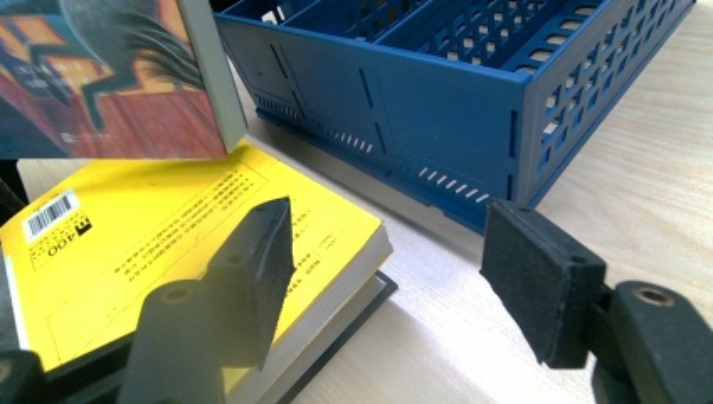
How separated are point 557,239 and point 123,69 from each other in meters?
0.203

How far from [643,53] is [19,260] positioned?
40.1cm

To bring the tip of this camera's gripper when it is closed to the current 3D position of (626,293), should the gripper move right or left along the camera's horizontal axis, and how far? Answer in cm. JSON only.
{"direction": "right", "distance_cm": 3.9}

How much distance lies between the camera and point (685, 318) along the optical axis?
58mm

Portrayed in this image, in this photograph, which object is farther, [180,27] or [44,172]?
[44,172]

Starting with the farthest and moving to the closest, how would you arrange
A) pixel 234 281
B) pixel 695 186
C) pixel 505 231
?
1. pixel 695 186
2. pixel 505 231
3. pixel 234 281

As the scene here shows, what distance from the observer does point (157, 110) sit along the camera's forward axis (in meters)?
0.192

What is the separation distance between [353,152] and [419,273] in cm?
10.2

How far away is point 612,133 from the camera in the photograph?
0.718 feet

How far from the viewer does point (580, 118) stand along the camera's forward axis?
19.7 centimetres

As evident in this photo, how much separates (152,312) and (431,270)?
15.4cm

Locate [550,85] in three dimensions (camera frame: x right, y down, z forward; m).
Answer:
(0.077, -0.046, 0.145)

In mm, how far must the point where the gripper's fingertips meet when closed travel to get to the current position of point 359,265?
44

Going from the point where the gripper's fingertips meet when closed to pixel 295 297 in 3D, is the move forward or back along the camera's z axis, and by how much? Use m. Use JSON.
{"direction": "forward", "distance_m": 0.030}

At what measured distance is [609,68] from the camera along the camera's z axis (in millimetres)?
196

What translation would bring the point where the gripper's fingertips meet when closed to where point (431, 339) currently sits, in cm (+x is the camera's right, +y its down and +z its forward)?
(2.7, 5.8, 6.0)

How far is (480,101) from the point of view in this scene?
0.145 metres

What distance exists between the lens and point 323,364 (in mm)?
178

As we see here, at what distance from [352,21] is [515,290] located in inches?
9.60

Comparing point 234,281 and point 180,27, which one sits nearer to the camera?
point 234,281

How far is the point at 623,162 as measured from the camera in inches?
8.04

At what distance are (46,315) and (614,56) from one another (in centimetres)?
31.6

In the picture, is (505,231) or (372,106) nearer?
(505,231)

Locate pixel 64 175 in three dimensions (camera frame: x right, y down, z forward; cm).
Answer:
(-30.1, -2.6, 37.4)

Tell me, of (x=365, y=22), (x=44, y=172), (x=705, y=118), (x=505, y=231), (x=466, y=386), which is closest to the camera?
(x=505, y=231)

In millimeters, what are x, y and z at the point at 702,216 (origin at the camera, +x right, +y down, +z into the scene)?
(166, 7, 174)

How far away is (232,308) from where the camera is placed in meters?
0.070
